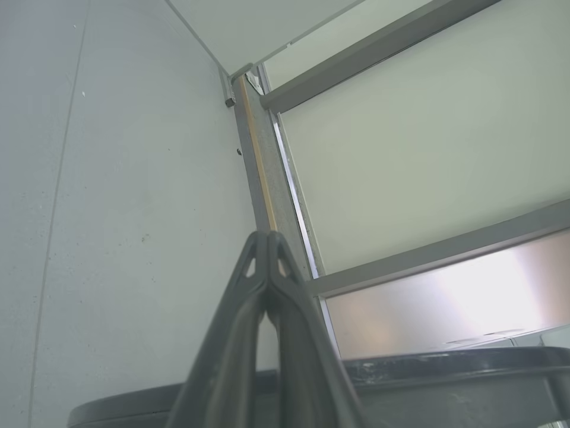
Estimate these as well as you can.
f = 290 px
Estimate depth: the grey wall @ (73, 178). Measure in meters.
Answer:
0.536 meters
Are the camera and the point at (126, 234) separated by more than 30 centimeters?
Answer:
Yes
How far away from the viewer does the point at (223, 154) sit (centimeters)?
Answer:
116.7 centimeters
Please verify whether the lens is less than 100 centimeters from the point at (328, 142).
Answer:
No
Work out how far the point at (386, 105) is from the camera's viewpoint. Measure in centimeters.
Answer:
140.5 centimeters
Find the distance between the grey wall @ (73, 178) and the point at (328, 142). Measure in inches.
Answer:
46.0 inches
